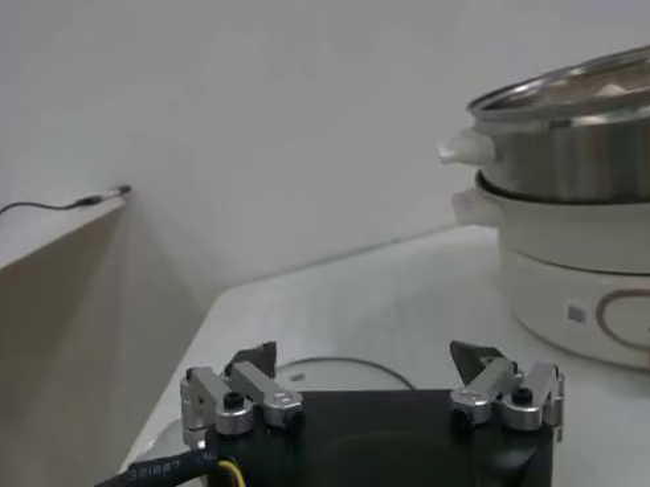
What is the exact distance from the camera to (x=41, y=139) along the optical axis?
0.701 metres

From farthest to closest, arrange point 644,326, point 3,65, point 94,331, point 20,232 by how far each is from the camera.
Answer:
point 94,331 > point 3,65 > point 20,232 > point 644,326

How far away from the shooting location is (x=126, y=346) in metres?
0.819

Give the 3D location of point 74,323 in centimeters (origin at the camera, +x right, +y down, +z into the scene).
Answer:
(-45.6, 14.6, 80.6)

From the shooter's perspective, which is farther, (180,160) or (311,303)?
(180,160)

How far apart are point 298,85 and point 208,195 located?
22.8 cm

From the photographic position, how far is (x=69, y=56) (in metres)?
0.660

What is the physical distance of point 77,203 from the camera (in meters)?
0.670

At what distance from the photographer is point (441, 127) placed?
678mm

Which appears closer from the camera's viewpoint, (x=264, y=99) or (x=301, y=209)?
(x=264, y=99)

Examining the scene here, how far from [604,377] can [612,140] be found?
0.627 ft

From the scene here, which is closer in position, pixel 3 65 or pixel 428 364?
pixel 428 364

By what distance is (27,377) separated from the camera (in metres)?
0.846

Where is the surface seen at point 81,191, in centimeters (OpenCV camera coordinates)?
(-39.9, -8.6, 72.6)

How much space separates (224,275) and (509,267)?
503mm

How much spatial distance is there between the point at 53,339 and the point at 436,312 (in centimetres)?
71.4

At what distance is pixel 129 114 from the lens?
0.685m

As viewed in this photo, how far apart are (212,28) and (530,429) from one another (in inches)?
26.23

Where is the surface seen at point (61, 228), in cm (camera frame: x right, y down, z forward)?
(-34.7, -2.0, 58.3)

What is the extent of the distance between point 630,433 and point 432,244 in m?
0.426

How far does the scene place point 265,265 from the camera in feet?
2.494

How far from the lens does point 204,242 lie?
29.50 inches

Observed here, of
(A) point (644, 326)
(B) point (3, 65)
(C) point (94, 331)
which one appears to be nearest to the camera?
(A) point (644, 326)
